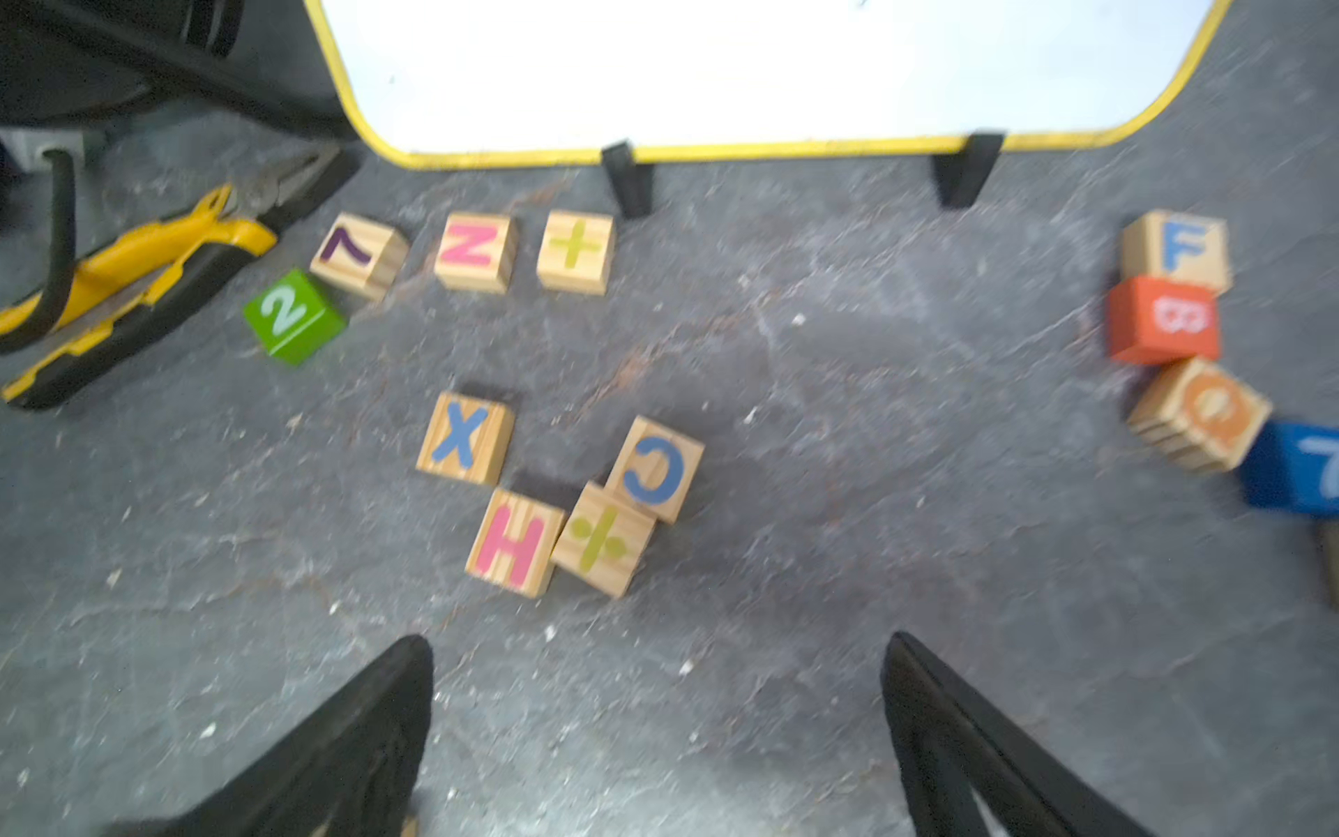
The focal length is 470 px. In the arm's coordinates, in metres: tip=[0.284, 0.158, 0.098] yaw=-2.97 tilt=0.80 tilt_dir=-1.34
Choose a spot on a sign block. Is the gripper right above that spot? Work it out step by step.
Sign block: pixel (603, 540)
Where the gripper would land: (676, 629)
Offset right in the picture ≈ -0.026 m
Offset up in the picture ≈ 0.030 m
Picture right, in the arm's axes = (cos(yaw), sin(yaw)) = (cos(-2.97), sin(-2.97)) = (-0.985, -0.171)
Picture up, in the arm's axes = (-sin(yaw), cos(yaw)) = (0.171, -0.985)
Move = offset right · picture right + offset up · picture up = -0.026 · (-0.985, -0.171) + 0.030 · (0.171, -0.985) = (0.031, -0.025) m
Goal = tip + move = (0.284, 0.158) + (0.031, -0.025) = (0.315, 0.133) m
Distance to move = √(0.031² + (-0.025)²) = 0.040 m
Lined up (within 0.02 m)? 0.040 ≥ 0.02, so no
